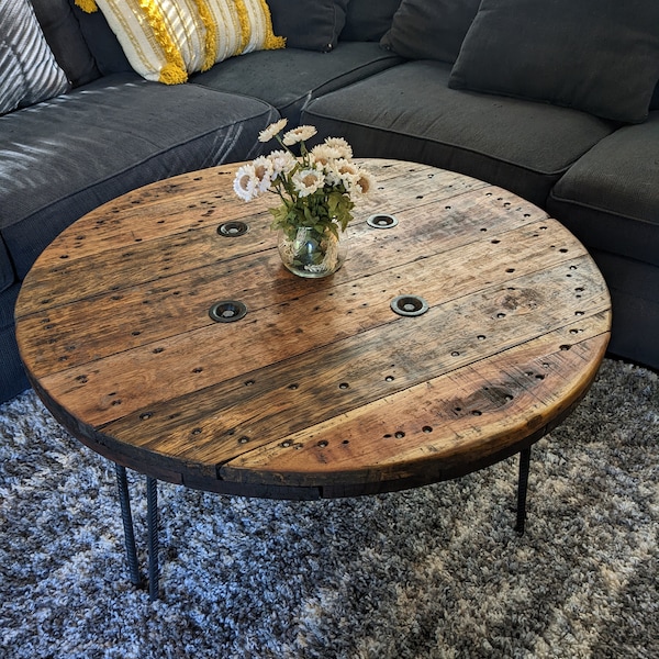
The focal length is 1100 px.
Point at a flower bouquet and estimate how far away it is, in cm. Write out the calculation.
Position in the image: (306, 196)
Opposite edges: (285, 119), (325, 275)
Size in the image = √((325 - 285)² + (275 - 119)²) = 161 px
Physical size ≈ 25.0 cm
Depth = focal length × physical size / size in the image = 1100 × 25.0 / 161 = 170.8 cm
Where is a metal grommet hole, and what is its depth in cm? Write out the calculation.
Position in the image: (409, 305)
Opposite edges: (391, 304), (427, 306)
Size in the image = √((427 - 391)² + (306 - 304)²) = 36 px
Physical size ≈ 5.6 cm
Depth = focal length × physical size / size in the image = 1100 × 5.6 / 36 = 171.1 cm
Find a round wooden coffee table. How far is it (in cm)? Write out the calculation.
Position in the image: (314, 349)
Opposite edges: (20, 349), (609, 327)
Size in the image = √((609 - 20)² + (349 - 327)²) = 589 px
Physical size ≈ 87.0 cm
Depth = focal length × physical size / size in the image = 1100 × 87.0 / 589 = 162.5 cm
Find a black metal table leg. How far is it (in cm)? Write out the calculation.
Position in the image: (127, 524)
Opposite edges: (120, 465), (136, 584)
Size in the image = √((136 - 120)² + (584 - 465)²) = 120 px
Physical size ≈ 19.1 cm
Depth = focal length × physical size / size in the image = 1100 × 19.1 / 120 = 175.1 cm
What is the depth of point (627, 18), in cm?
240.6
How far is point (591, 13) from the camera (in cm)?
244.1
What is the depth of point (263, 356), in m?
1.595
